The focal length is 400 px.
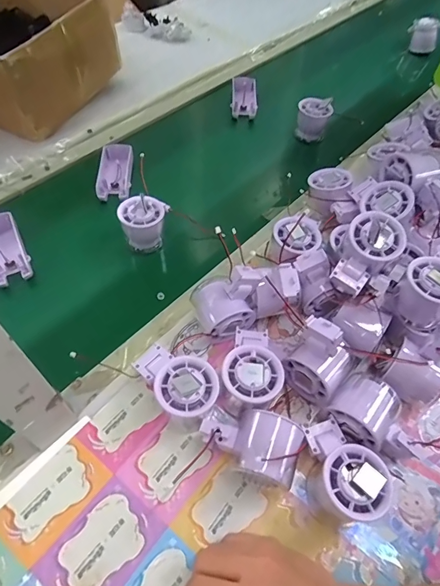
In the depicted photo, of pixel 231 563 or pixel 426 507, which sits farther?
pixel 426 507

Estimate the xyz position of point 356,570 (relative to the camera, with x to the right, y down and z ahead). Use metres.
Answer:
(0.117, 0.237, 0.340)

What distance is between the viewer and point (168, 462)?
1.232 feet

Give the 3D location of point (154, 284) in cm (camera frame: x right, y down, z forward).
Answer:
(-9.7, -1.3, 58.7)

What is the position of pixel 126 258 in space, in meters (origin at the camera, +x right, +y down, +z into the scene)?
(-0.136, -0.049, 0.576)

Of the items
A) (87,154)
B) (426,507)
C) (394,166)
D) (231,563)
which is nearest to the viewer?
(231,563)

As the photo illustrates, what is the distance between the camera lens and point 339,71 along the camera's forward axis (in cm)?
130.5

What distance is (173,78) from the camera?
0.891 m

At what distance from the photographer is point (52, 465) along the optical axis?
0.362 metres

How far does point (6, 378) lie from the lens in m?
0.274

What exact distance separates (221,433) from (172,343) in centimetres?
12.4

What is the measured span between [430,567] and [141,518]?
0.859 ft

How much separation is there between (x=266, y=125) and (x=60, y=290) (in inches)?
52.85

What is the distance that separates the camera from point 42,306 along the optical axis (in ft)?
1.710

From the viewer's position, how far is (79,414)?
39.2 centimetres

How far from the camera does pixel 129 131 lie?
2.308ft

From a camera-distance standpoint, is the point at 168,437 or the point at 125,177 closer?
the point at 168,437

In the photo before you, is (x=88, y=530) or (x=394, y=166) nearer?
(x=88, y=530)

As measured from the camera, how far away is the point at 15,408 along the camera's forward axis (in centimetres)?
29.8

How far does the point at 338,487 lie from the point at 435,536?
0.119 metres

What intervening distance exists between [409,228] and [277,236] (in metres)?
0.166

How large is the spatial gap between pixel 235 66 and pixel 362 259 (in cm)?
61.3

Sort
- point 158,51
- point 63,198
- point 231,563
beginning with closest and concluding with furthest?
1. point 231,563
2. point 63,198
3. point 158,51
